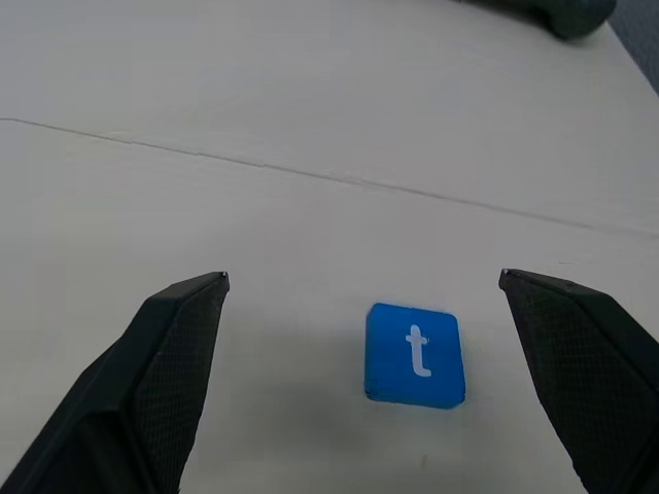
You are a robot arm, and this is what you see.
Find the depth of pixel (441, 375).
134 mm.

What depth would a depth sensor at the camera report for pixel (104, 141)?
179 mm.

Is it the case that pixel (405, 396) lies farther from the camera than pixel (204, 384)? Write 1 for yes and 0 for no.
1

